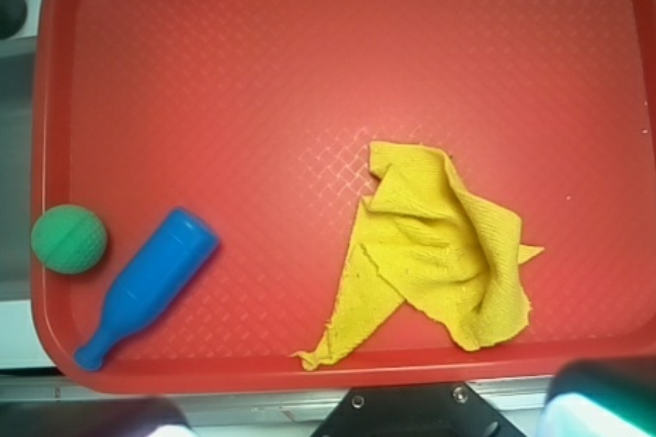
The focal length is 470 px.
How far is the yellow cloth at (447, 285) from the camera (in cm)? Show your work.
Actual size: about 11.2 cm
Edge pixels: (348, 251), (528, 314)
Size in pixels = sqrt((528 - 348)^2 + (314 - 251)^2) = 191 px
Depth = focal length * actual size / size in pixels = 470 * 11.2 / 191 = 27.6 cm
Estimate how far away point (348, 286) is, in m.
0.281
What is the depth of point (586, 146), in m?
0.295
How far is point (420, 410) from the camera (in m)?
0.268
